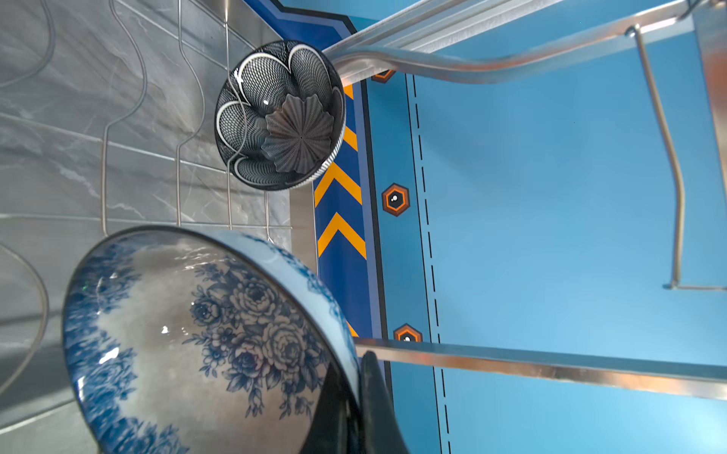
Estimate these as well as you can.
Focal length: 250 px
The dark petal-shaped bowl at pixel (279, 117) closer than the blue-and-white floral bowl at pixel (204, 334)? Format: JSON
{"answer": false}

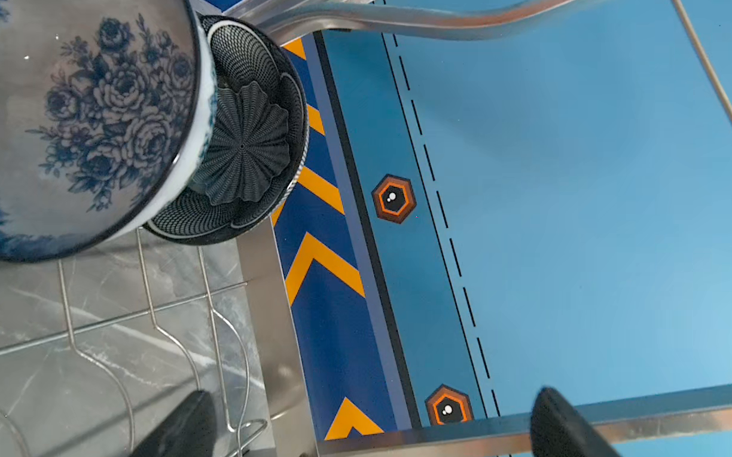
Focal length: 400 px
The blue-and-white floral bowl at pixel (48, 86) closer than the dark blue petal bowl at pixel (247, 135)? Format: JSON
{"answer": true}

